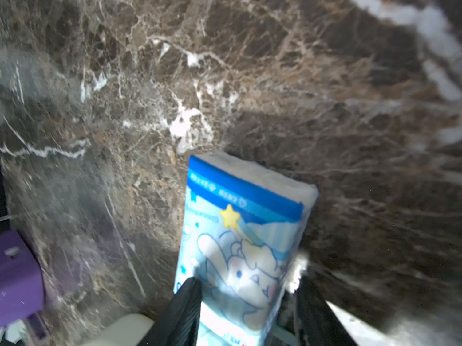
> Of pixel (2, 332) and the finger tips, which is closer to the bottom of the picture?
Pixel (2, 332)
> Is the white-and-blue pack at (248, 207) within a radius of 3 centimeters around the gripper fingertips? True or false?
False
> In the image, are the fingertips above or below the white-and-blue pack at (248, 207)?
Below
